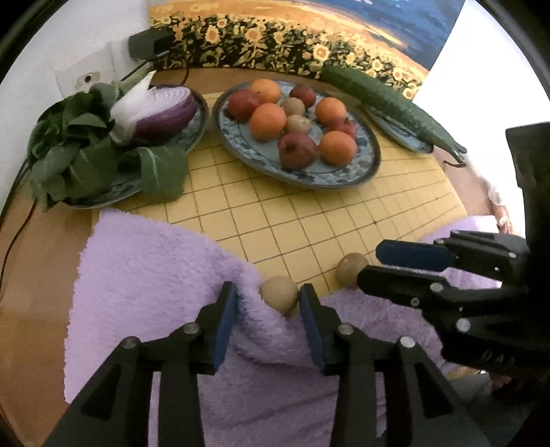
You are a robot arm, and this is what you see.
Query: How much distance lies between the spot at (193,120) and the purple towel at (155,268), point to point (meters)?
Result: approx 0.143 meters
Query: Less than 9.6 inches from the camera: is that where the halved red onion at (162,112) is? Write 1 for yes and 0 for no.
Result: 1
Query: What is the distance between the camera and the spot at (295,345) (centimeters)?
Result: I'd say 10.5 centimeters.
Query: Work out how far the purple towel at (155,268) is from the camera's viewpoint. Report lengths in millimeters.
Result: Estimated at 120 millimeters.
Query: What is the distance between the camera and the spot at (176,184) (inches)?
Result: Depth: 5.7 inches.
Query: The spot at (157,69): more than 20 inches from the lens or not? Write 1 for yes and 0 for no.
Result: 0
